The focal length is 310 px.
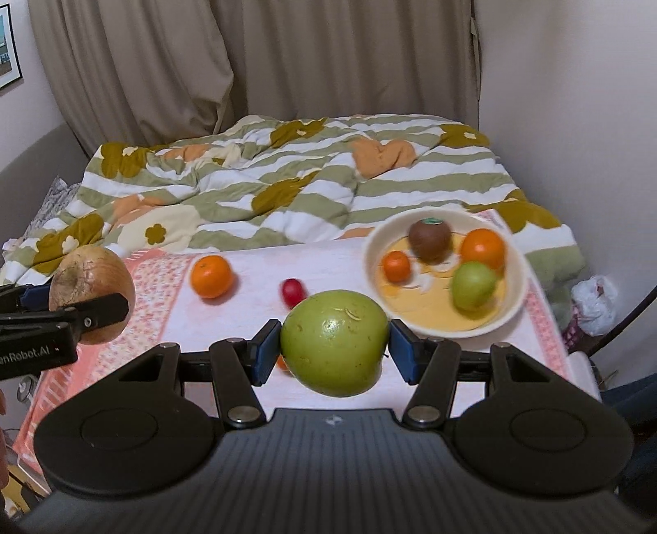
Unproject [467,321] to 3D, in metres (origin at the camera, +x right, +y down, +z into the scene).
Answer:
(0.144, 0.071, 0.304)

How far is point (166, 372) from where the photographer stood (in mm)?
73

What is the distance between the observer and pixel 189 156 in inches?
41.09

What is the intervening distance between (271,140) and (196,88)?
1.523ft

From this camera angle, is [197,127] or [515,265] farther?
[197,127]

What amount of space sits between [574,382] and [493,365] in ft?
0.847

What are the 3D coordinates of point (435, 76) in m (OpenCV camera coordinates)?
(0.484, -0.843, 1.218)

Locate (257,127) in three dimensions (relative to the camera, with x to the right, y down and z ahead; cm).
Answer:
(-31.7, -53.5, 118.7)

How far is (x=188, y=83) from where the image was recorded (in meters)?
1.095

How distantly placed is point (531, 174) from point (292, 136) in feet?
2.995

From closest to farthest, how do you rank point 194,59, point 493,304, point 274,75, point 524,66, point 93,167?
point 493,304 → point 524,66 → point 93,167 → point 194,59 → point 274,75

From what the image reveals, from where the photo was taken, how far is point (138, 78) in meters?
1.044

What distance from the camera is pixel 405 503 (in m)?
0.034

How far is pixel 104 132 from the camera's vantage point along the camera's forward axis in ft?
4.014

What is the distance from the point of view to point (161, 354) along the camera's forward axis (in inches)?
3.22

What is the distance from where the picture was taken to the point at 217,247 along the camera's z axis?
71.9 centimetres

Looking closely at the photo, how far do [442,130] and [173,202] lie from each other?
992mm

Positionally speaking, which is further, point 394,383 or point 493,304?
point 493,304

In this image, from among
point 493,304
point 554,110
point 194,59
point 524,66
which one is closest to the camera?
point 493,304

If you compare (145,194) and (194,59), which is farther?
(194,59)

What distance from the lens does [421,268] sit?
0.365m

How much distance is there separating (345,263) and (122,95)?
1519 millimetres

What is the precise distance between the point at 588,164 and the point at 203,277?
0.913 meters
